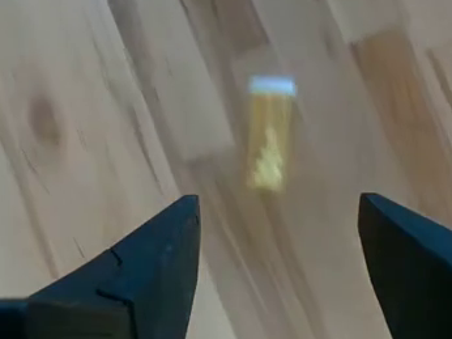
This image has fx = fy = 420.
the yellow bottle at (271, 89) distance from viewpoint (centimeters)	26.6
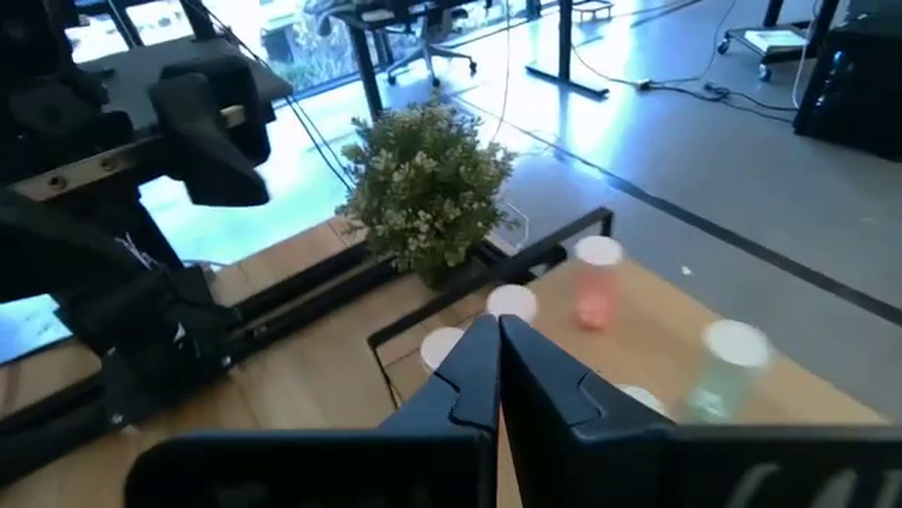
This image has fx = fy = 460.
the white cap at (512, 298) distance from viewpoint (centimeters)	24.7
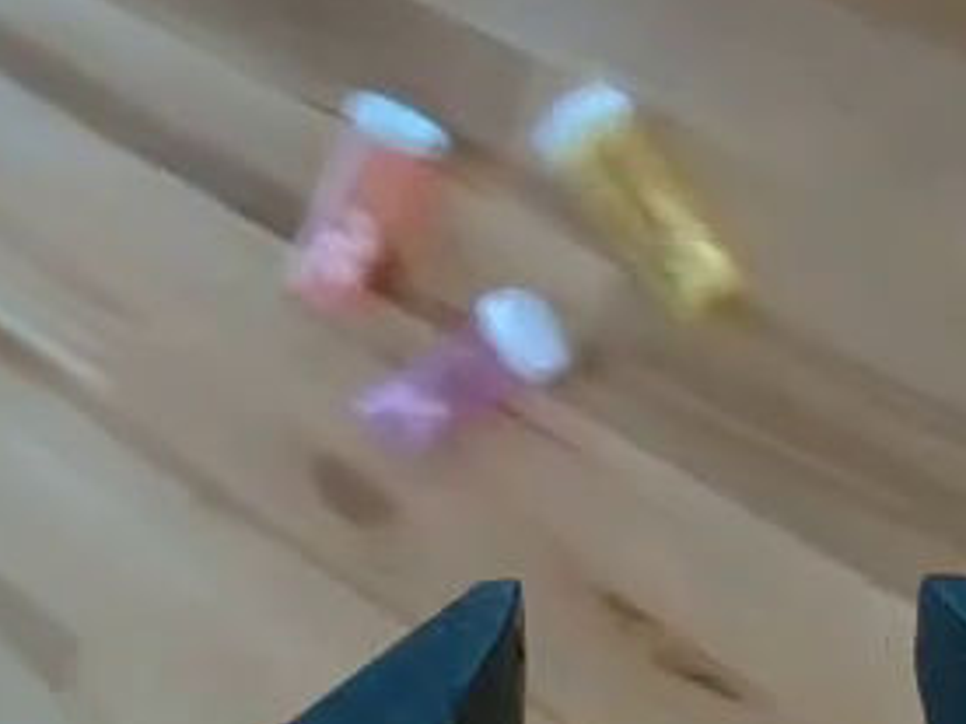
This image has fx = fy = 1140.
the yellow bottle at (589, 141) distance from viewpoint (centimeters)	31.9
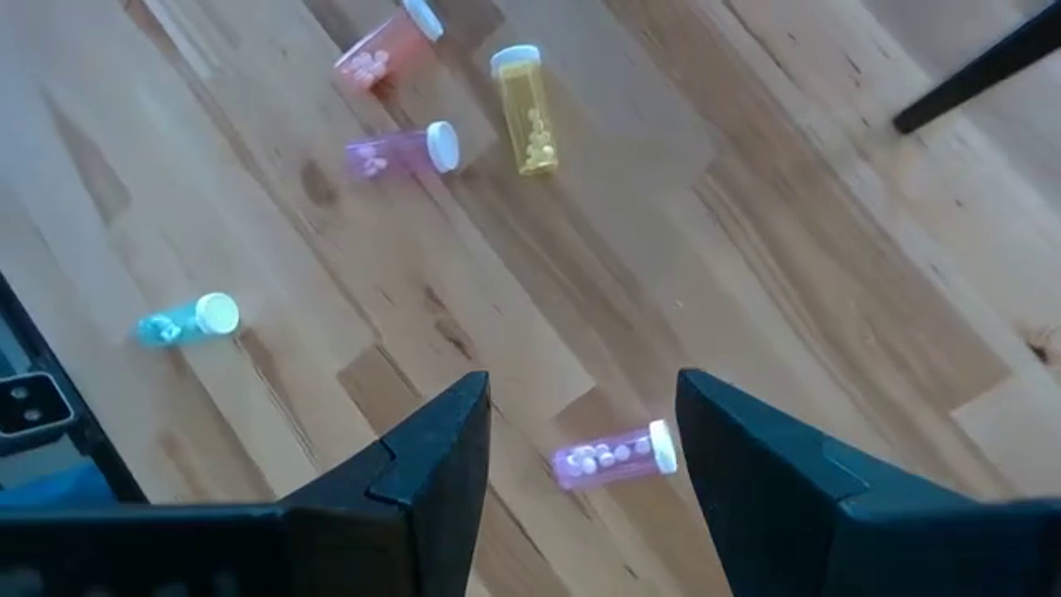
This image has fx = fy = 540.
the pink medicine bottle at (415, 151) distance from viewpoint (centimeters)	31.8
